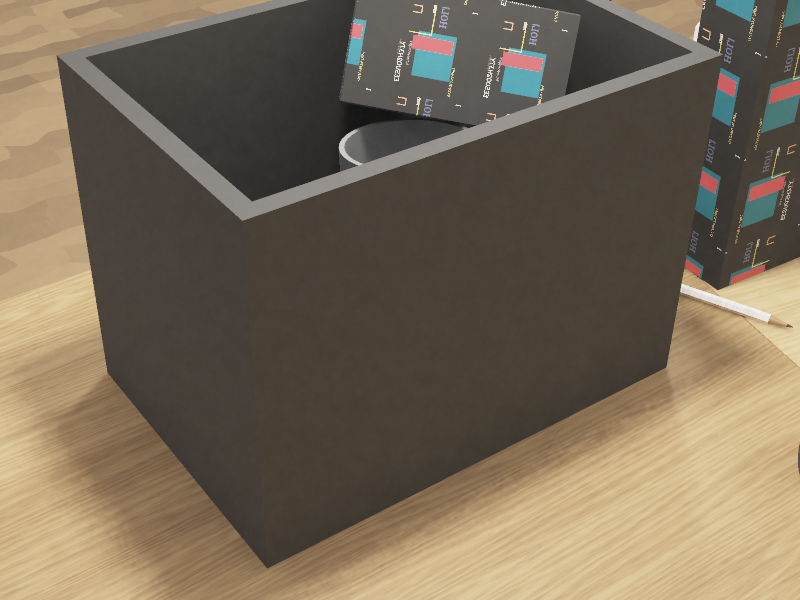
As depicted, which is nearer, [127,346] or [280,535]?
[280,535]

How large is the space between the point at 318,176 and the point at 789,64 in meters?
0.31

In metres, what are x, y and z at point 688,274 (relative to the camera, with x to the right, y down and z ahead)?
(0.207, -0.018, 0.894)

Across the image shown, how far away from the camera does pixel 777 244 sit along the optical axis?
0.89m

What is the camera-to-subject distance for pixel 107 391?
2.560ft

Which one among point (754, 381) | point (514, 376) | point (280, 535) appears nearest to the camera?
point (280, 535)

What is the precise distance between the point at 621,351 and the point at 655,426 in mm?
50

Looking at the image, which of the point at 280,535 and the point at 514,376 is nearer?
the point at 280,535

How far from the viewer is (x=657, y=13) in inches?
116.52

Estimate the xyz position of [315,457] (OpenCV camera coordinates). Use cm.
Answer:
(-4.4, 8.1, 64.3)

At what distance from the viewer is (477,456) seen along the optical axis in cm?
73.0

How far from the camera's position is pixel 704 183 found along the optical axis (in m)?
0.85

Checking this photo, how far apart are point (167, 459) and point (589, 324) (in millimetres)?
261

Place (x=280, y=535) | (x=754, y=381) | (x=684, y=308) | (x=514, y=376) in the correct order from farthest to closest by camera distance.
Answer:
(x=684, y=308)
(x=754, y=381)
(x=514, y=376)
(x=280, y=535)

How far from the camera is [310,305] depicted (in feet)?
1.92

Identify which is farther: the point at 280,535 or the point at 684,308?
the point at 684,308

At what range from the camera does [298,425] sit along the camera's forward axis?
623 millimetres

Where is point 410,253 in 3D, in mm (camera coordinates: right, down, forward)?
(5, -23, 609)

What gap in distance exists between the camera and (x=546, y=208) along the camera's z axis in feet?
2.15

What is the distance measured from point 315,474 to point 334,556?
0.05 metres

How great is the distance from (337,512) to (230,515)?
0.198ft

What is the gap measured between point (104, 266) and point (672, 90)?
1.103 feet

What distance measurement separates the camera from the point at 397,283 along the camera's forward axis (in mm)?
614
